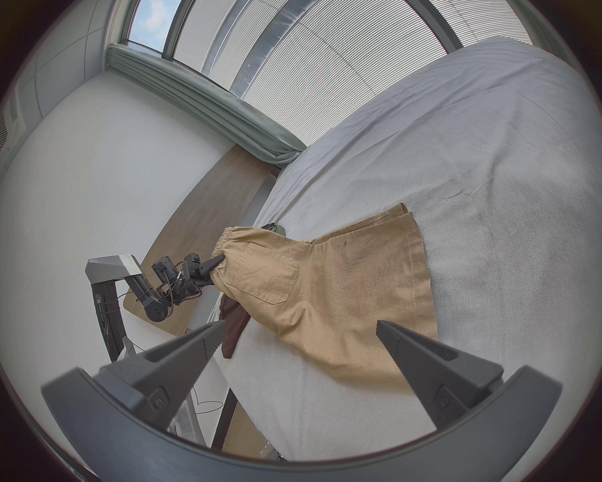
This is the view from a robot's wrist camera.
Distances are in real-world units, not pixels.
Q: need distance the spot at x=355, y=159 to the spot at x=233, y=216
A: A string stretched from the spot at x=355, y=159 to the spot at x=233, y=216 would measure 89.1 centimetres.
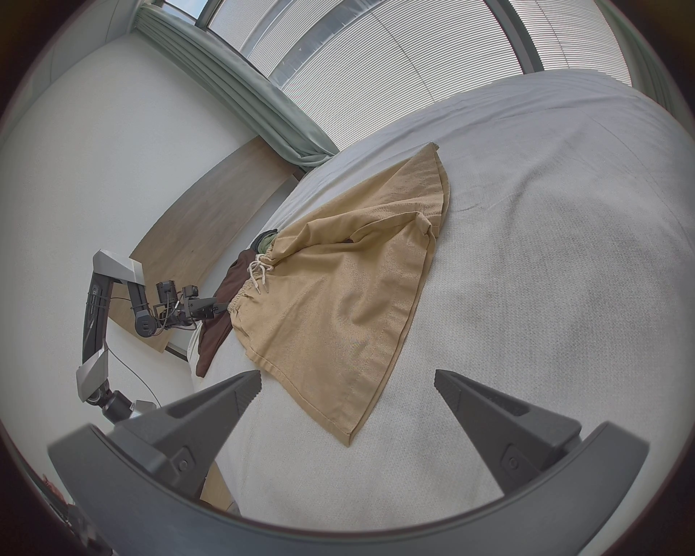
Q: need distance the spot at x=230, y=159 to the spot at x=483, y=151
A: A string stretched from the spot at x=230, y=159 to the spot at x=483, y=151 would measure 131.7 centimetres.
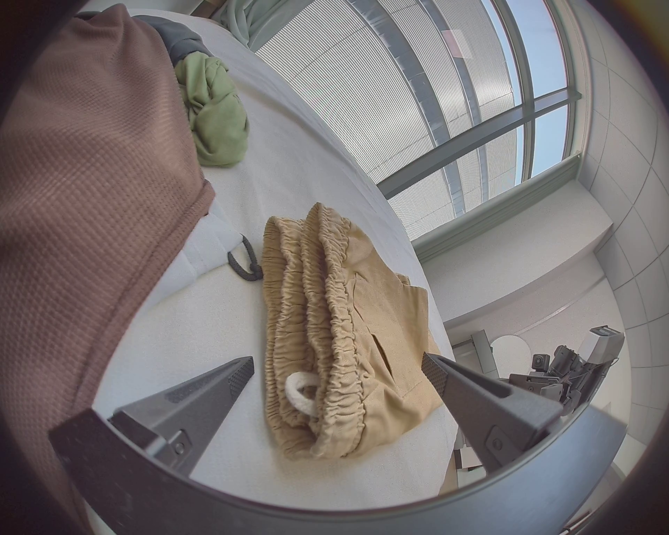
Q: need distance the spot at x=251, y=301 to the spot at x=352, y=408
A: A string stretched from the spot at x=251, y=301 to the spot at x=352, y=408 would measure 8.4 centimetres.
